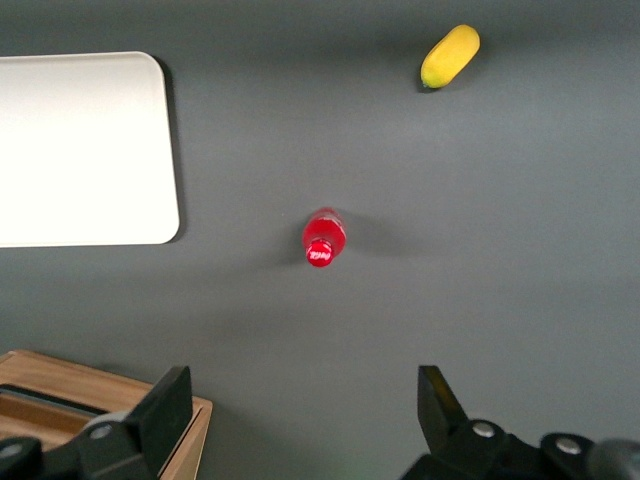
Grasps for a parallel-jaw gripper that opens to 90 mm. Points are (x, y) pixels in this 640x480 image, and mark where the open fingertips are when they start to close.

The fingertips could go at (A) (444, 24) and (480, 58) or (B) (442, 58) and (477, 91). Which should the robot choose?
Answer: A

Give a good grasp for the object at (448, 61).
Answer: [[428, 42], [462, 77]]

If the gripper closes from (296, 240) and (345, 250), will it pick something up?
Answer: Yes

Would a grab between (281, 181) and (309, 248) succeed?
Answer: No

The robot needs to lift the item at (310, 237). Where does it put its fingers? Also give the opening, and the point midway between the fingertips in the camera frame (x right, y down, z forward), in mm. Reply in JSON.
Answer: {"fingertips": [[289, 231], [354, 254]], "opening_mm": 72, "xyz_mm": [-2, 3, 406]}

